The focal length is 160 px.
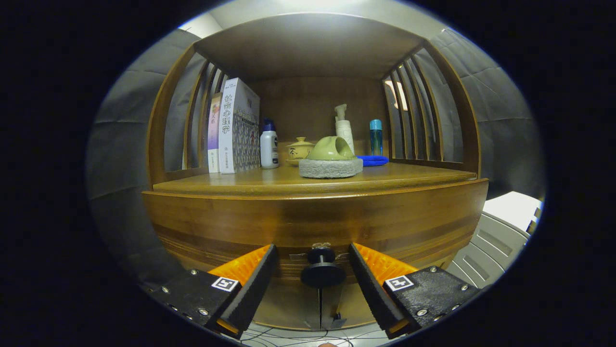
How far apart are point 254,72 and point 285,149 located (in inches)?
12.85

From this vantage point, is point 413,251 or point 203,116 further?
point 203,116

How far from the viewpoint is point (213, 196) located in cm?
14.5

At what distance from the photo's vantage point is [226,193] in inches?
5.84

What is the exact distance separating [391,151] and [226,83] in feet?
1.688

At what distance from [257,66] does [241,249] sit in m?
0.524

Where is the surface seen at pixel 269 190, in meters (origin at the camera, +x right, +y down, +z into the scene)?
(-0.040, 0.012, 0.148)

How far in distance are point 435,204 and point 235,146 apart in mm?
357

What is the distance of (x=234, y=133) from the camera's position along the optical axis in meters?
0.281

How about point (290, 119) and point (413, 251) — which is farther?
point (290, 119)

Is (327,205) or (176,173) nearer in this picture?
(327,205)

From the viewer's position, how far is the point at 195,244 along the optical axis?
0.494 ft

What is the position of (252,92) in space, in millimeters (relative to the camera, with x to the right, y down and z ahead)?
(-160, -271, 344)

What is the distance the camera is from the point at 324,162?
0.582 ft

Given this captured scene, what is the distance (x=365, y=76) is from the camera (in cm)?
42.0

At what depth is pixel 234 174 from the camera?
273 mm

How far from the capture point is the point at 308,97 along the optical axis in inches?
18.06
